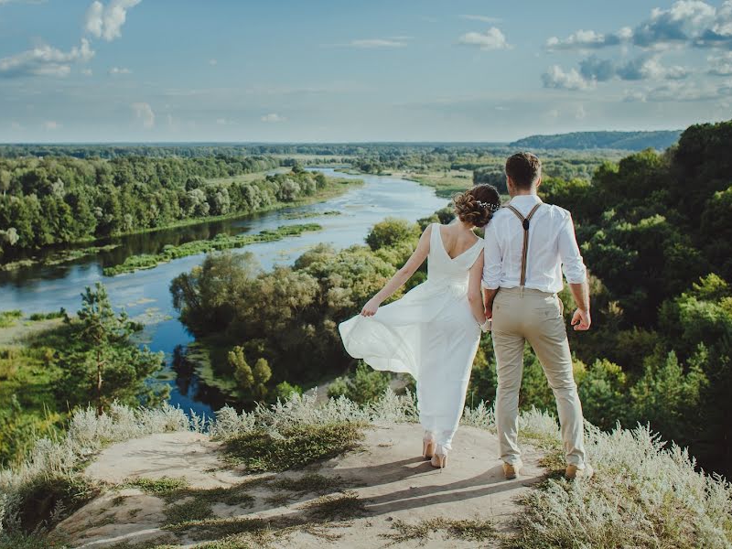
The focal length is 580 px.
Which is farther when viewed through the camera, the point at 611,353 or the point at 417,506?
the point at 611,353

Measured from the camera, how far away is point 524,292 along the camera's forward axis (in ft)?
12.8

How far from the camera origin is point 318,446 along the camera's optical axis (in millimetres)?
5214

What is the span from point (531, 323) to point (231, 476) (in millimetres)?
2933

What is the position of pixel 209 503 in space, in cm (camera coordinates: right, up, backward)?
(-119, -174, -441)

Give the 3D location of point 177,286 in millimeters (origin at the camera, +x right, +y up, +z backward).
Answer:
(-9618, -627, -29485)

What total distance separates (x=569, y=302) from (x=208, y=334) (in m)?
16.6

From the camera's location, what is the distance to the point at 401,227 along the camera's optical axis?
130 feet

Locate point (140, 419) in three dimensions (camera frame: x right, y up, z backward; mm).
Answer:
(-2700, -1736, -6933)

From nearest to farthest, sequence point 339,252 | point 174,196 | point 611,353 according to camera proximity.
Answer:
point 611,353
point 339,252
point 174,196

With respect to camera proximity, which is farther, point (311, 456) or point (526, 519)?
point (311, 456)

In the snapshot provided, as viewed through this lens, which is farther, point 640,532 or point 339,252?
point 339,252

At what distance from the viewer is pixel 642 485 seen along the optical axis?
13.6 feet

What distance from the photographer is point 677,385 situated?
1285cm

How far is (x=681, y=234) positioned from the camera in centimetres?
2735

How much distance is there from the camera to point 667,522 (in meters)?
3.69

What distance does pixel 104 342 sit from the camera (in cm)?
1810

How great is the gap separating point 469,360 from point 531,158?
163 centimetres

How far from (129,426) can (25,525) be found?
152cm

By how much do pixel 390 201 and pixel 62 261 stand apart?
37.6 m

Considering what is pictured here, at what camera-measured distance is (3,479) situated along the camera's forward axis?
555 centimetres

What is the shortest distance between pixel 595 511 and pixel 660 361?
17021 mm

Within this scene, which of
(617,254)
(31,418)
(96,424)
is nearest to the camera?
(96,424)
